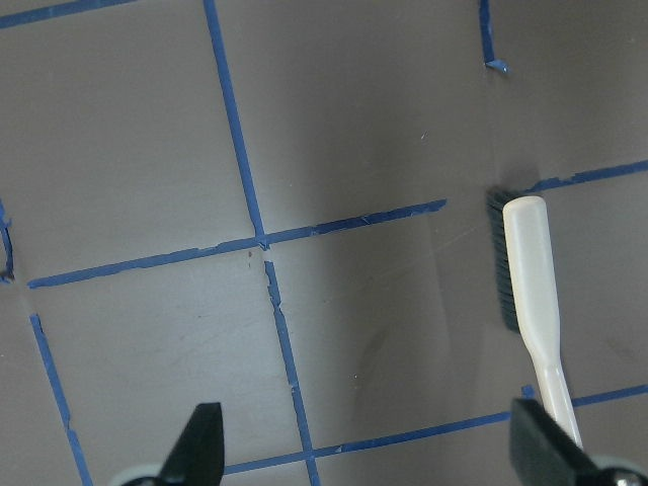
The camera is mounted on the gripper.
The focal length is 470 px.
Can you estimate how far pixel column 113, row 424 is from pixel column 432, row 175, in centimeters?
42.4 centimeters
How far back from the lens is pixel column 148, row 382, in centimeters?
49.7 centimeters
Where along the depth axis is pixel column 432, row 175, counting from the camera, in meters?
0.460 meters
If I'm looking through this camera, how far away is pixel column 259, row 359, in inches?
19.5 inches
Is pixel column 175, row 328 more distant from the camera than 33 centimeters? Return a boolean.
True
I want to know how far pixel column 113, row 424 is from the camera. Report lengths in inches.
19.9 inches
